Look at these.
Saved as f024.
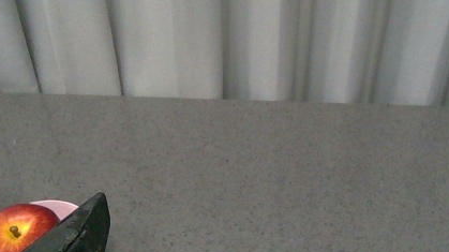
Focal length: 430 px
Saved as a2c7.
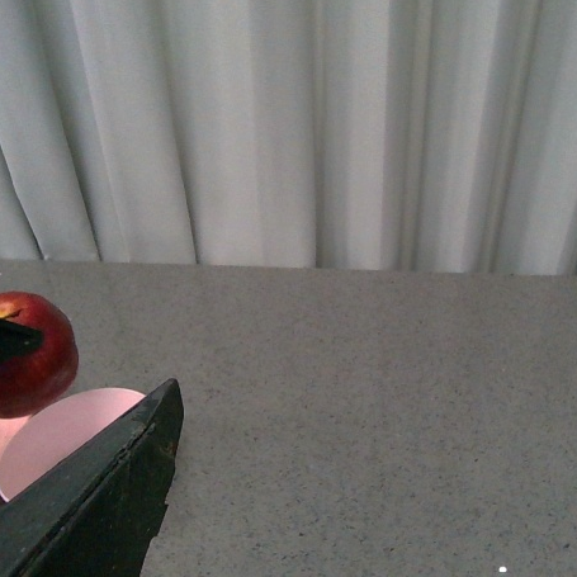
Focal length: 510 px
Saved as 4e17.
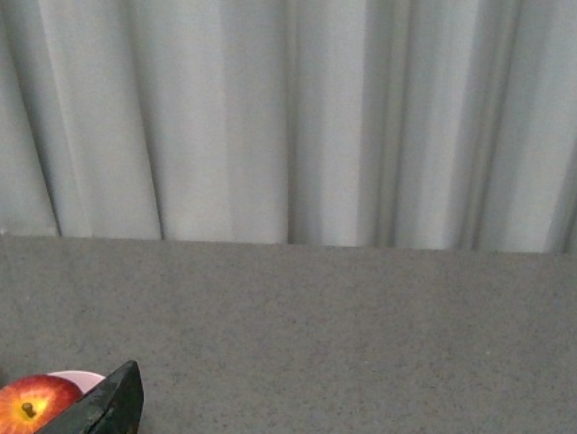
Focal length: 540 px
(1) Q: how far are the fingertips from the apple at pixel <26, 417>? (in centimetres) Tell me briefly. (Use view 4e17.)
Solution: That's about 33.6 centimeters.
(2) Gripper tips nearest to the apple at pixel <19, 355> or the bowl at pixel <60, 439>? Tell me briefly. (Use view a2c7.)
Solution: The apple — that one's closer.
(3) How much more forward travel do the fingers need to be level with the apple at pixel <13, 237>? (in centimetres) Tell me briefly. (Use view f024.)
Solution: 17.7 centimeters more.
